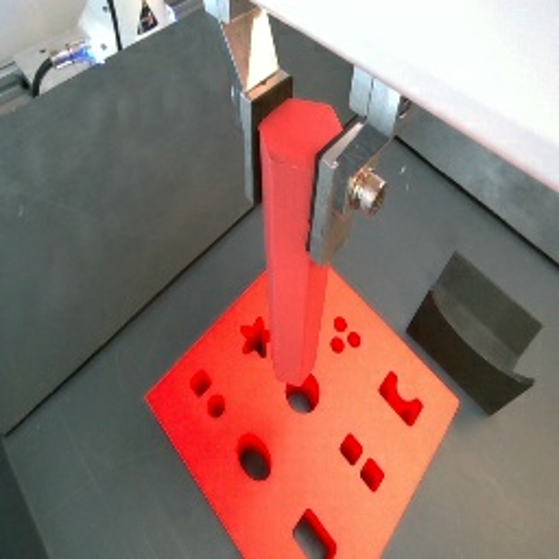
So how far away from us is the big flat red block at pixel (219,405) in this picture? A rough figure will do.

About 14 inches.

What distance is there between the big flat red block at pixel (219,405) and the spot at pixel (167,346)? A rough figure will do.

About 4 inches.

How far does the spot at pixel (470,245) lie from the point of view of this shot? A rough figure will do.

About 20 inches.

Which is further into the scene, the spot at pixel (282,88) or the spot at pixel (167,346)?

The spot at pixel (167,346).

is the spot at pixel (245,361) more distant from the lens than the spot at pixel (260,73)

Yes.

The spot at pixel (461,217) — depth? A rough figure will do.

About 21 inches.

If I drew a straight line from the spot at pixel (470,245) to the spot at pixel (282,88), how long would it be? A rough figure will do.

About 18 inches.

